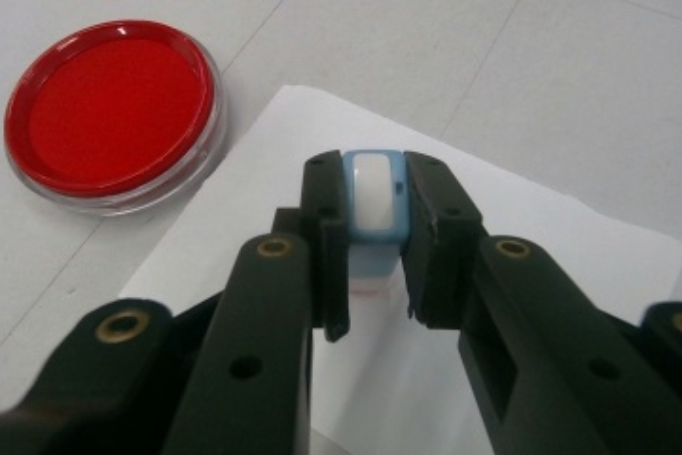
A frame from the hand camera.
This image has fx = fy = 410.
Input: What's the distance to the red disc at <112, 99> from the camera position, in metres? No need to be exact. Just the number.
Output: 0.15
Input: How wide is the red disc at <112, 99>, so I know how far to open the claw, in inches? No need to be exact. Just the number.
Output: 3
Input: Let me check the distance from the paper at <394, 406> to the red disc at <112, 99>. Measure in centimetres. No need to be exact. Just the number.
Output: 14
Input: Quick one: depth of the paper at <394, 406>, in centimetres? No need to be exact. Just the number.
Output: 12
